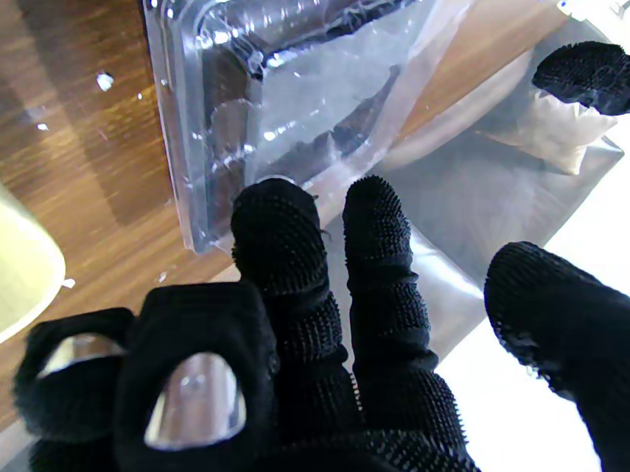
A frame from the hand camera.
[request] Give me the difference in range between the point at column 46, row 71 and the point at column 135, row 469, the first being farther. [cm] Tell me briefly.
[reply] About 7.9 cm further away.
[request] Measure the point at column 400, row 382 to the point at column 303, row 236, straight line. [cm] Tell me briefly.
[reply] 4.7 cm or so.
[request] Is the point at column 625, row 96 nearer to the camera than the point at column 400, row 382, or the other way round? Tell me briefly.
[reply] The point at column 400, row 382.
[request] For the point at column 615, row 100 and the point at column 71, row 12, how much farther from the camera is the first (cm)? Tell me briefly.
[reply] Roughly 3.2 cm.
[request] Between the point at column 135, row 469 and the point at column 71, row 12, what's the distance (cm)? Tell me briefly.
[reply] About 12.9 cm, straight-line.
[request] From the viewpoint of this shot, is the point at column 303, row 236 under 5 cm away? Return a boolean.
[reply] false
